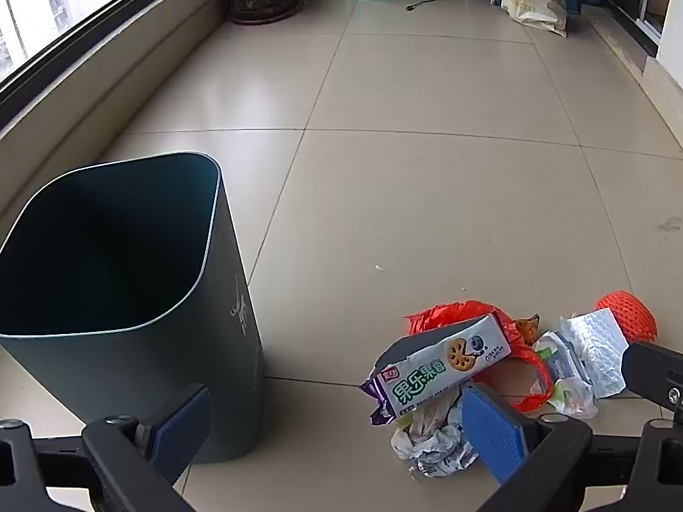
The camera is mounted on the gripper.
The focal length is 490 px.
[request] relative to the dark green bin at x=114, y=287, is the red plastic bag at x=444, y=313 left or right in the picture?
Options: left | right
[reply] right
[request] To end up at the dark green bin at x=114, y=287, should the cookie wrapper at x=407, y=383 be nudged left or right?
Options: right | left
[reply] left
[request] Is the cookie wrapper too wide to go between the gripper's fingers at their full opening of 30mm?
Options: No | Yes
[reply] Yes
